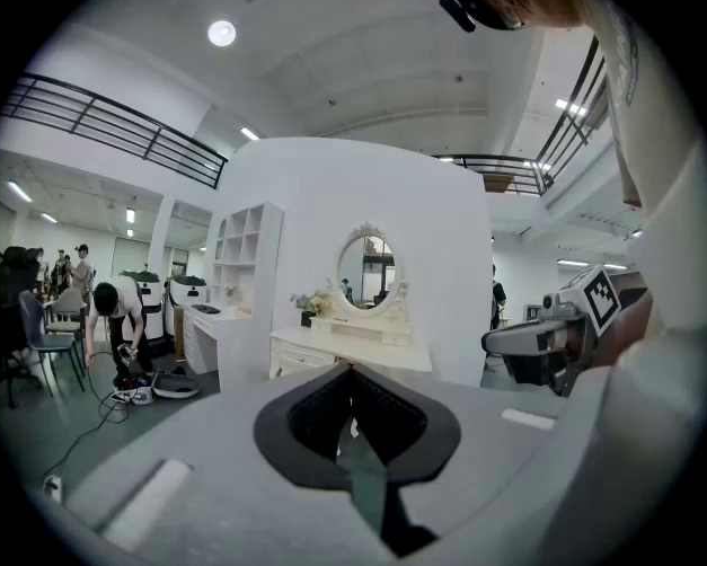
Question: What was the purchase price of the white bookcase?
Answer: The price of the bookcase cannot be determined from the photo.

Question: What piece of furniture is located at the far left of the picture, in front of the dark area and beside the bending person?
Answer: It is a chair.

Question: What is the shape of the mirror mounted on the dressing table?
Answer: Oval

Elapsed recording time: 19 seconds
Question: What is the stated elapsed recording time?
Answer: 19 seconds

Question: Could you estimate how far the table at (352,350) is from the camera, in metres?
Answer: 0.96 meters

